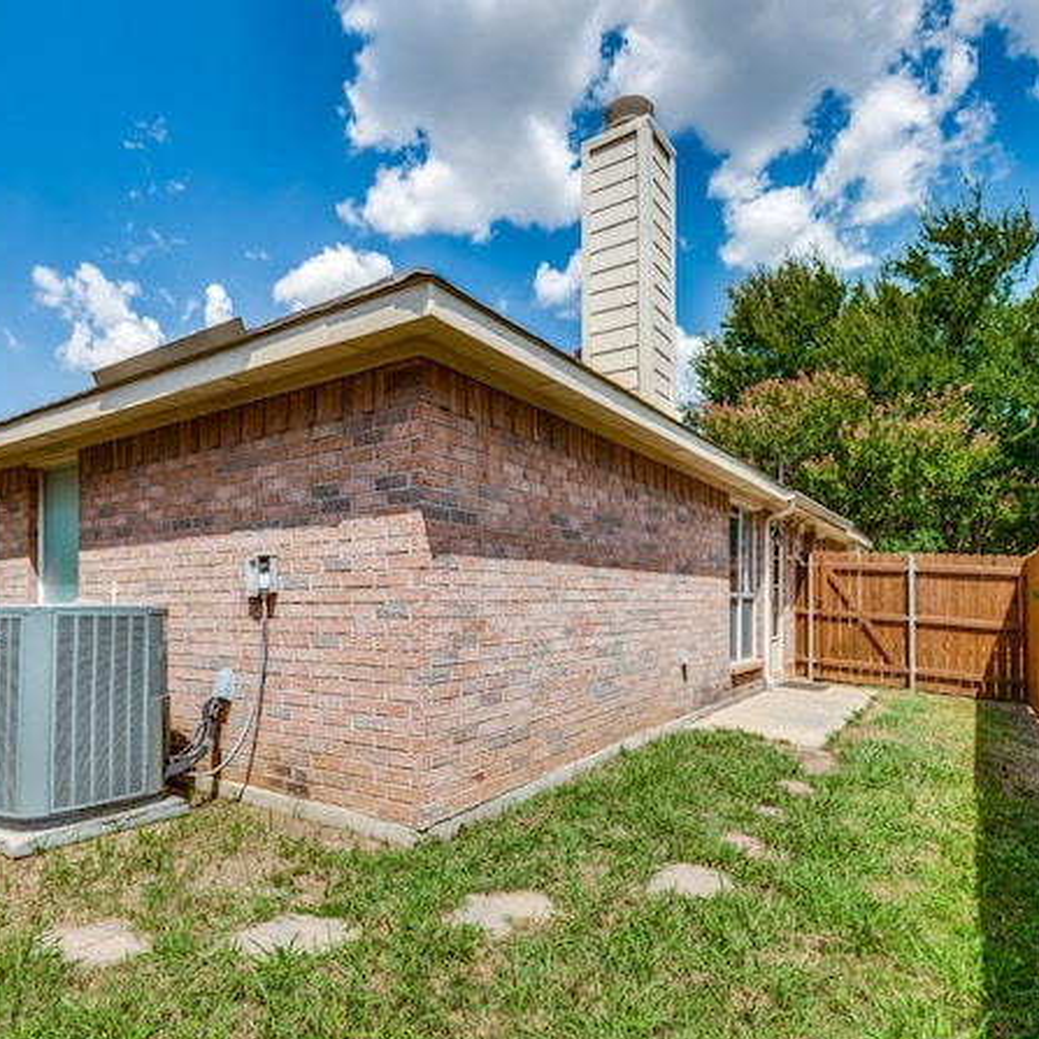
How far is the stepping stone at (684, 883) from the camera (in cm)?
306.1
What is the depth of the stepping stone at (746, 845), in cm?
349.8
